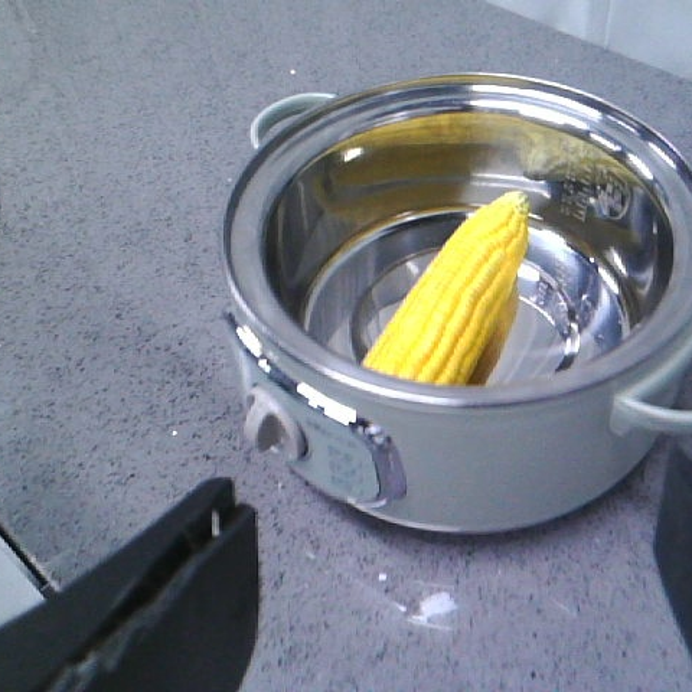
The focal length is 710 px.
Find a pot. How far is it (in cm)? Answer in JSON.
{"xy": [348, 201], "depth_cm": 42.7}
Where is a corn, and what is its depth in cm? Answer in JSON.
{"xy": [437, 335], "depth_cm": 35.1}
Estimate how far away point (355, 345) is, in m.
0.425
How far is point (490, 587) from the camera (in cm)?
36.5
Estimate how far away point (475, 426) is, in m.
0.282
